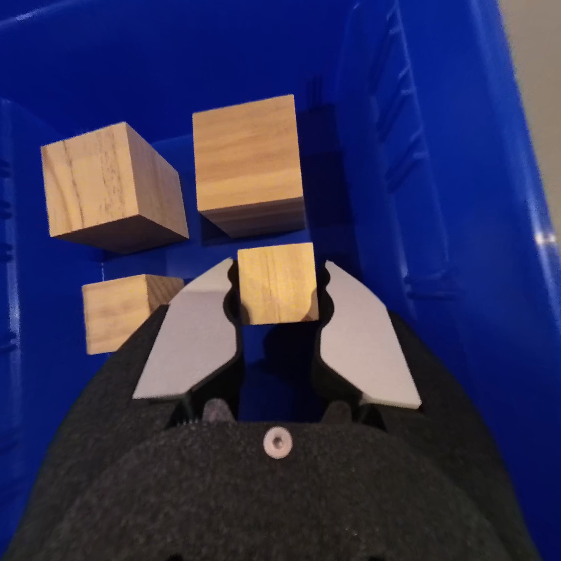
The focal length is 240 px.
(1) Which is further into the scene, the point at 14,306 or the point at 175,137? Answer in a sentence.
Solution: Between the point at 14,306 and the point at 175,137, the one lying at greater depth is the point at 175,137.
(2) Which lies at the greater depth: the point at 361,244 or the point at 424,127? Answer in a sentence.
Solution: Comparing the point at 424,127 and the point at 361,244, the more distant object is the point at 361,244.
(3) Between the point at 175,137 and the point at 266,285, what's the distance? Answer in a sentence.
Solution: The point at 175,137 and the point at 266,285 sit about 0.139 m from each other.
